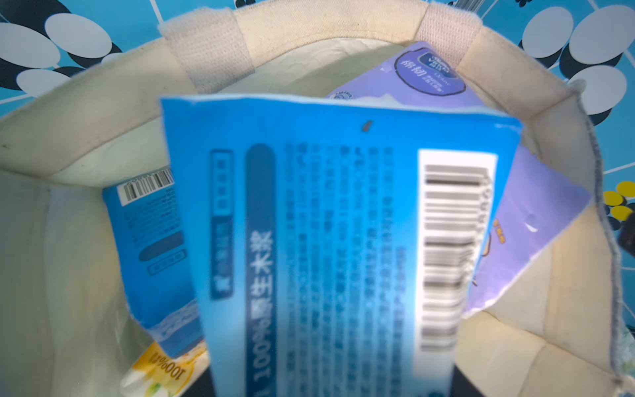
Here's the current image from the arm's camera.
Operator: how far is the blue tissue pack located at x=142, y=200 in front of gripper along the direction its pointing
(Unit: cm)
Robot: Along the tool axis, the blue tissue pack located at x=142, y=200 sits beyond the tool tip by 4.0 cm.
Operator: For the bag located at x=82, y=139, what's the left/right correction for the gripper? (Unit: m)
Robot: Relative to the jaws, the side-to-side position of the bag located at x=82, y=139 is 0.112 m left.
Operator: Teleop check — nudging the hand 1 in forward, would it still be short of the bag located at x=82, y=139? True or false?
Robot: true
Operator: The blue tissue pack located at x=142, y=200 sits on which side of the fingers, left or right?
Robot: To grasp the blue tissue pack located at x=142, y=200, the jaws have to slide left.
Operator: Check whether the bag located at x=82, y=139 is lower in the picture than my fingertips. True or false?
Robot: False.
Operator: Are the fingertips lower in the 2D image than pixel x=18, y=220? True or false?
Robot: True.
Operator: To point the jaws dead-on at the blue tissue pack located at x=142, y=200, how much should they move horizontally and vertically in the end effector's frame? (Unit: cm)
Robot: Aligning the claw with the blue tissue pack located at x=142, y=200 in gripper coordinates takes 9.9 cm left and 2.8 cm up.
